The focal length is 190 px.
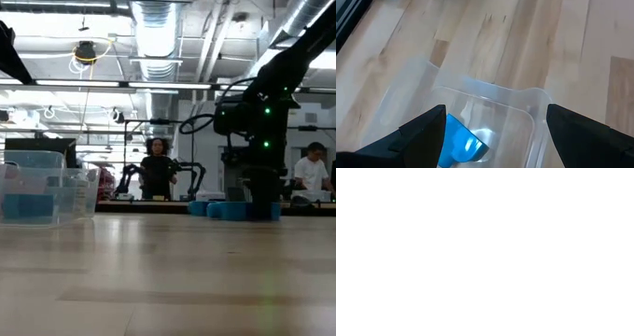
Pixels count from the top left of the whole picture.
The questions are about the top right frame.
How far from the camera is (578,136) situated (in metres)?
0.080

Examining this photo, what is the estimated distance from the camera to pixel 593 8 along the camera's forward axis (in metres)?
0.338

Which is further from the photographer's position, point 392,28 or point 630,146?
point 392,28

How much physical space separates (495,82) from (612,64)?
0.180 m

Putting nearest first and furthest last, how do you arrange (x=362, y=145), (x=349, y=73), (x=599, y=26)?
(x=362, y=145) → (x=599, y=26) → (x=349, y=73)

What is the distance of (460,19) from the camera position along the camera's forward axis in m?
0.367

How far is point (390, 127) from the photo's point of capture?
11.92 inches

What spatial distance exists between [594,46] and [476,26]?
0.202 meters

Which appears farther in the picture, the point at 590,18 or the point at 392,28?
the point at 392,28

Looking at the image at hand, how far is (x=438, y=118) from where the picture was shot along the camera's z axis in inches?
3.58

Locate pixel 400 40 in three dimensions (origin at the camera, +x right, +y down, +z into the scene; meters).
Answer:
(-0.165, -0.085, 0.367)

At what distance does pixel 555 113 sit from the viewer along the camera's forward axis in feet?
0.322

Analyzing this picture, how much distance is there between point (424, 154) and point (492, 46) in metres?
0.279

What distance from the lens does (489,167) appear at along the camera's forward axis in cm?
26.3

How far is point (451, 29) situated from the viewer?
1.184 feet

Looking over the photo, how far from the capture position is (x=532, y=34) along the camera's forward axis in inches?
13.16

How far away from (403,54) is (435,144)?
307 mm

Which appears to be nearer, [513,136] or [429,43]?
[513,136]

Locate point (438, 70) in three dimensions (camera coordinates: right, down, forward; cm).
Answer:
(-8.1, -2.4, 33.1)

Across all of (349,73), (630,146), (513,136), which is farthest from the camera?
(349,73)

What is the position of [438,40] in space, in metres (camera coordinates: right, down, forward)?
(-0.088, -0.082, 0.355)

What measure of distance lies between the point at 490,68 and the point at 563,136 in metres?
0.236

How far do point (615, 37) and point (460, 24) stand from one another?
26.3 centimetres
